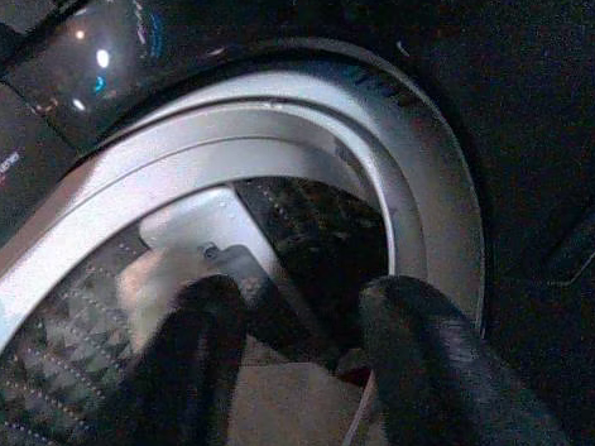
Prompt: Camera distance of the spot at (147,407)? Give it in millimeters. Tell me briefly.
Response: Around 63 mm.

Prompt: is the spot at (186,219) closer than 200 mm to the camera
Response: no

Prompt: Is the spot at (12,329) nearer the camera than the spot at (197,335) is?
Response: no

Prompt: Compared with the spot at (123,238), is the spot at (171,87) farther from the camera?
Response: no

